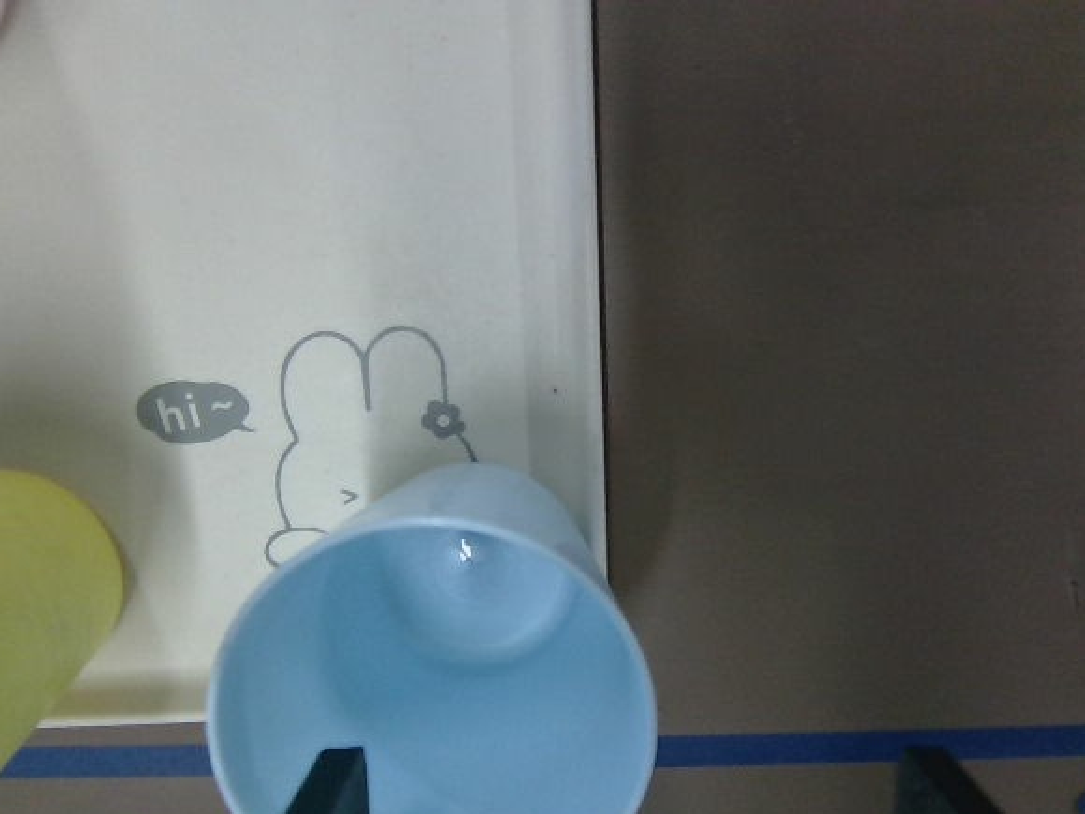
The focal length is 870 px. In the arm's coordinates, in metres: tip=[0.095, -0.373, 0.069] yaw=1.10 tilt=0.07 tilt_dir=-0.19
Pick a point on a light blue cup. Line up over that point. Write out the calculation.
Light blue cup: at (449, 637)
Spot straight below the gripper: (640, 763)
Offset right in the picture ≈ -0.044 m
Offset up in the picture ≈ -0.004 m
Picture right, in the arm's axes = (cos(yaw), sin(yaw)) = (cos(1.10), sin(1.10)) = (0.454, 0.891)
Picture up, in the arm's axes = (-sin(yaw), cos(yaw)) = (-0.891, 0.454)
Move = offset right × picture right + offset up × picture up = -0.044 × (0.454, 0.891) + (-0.004) × (-0.891, 0.454) = (-0.016, -0.041) m
Goal = tip + move = (0.095, -0.373) + (-0.016, -0.041) = (0.079, -0.414) m
Distance to move = √((-0.016)² + (-0.041)²) = 0.044 m
Lined up before moving (within 0.02 m)? 0.044 ≥ 0.02, so no
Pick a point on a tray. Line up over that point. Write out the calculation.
Tray: at (283, 238)
Spot straight below the gripper: (640, 763)
Offset right in the picture ≈ -0.079 m
Offset up in the picture ≈ 0.100 m
Picture right, in the arm's axes = (cos(yaw), sin(yaw)) = (cos(1.10), sin(1.10)) = (0.454, 0.891)
Picture up, in the arm's axes = (-sin(yaw), cos(yaw)) = (-0.891, 0.454)
Move = offset right × picture right + offset up × picture up = -0.079 × (0.454, 0.891) + 0.100 × (-0.891, 0.454) = (-0.125, -0.025) m
Goal = tip + move = (0.095, -0.373) + (-0.125, -0.025) = (-0.030, -0.398) m
Distance to move = √((-0.125)² + (-0.025)²) = 0.127 m
Lined up before moving (within 0.02 m)? 0.127 ≥ 0.02, so no
